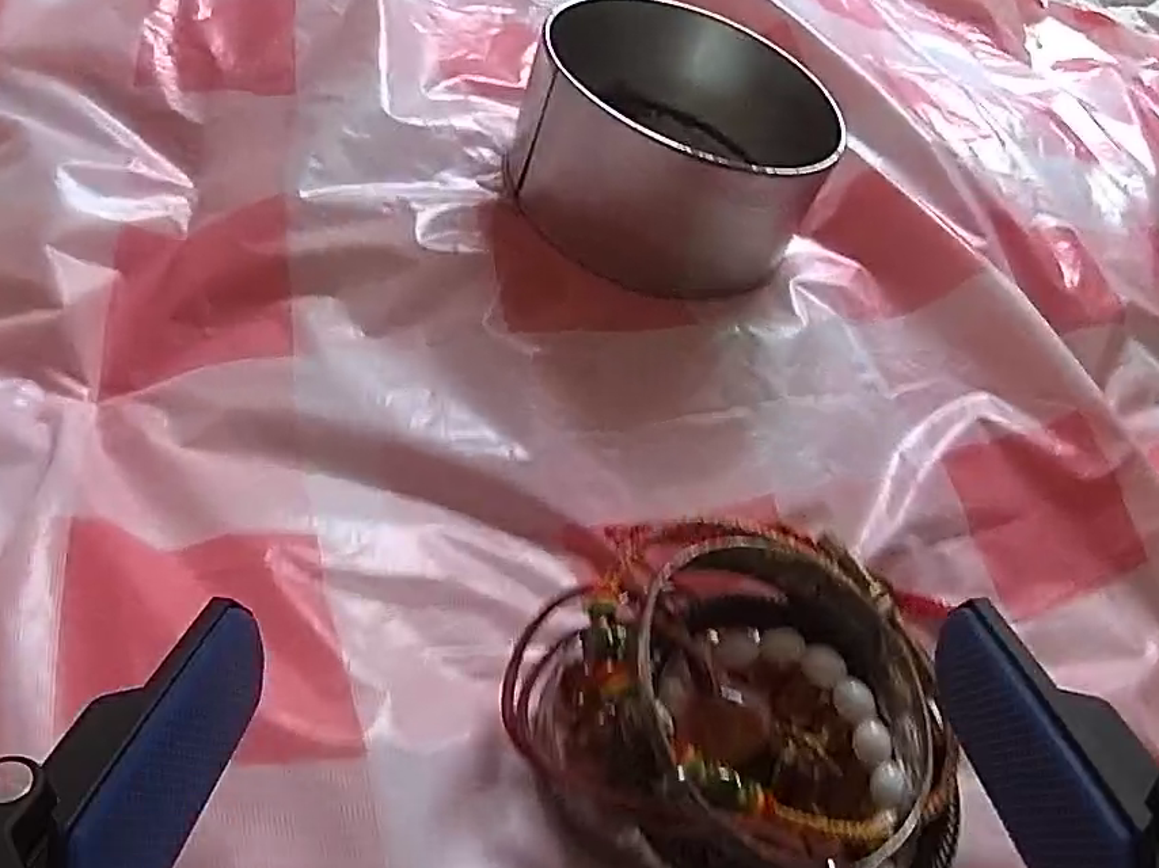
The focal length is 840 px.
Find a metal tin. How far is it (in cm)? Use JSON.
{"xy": [671, 153], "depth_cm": 21.0}
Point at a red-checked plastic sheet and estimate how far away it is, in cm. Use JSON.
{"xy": [15, 239], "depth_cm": 18.6}
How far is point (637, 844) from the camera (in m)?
0.135
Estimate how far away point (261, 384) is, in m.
0.192
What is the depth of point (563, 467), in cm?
19.8
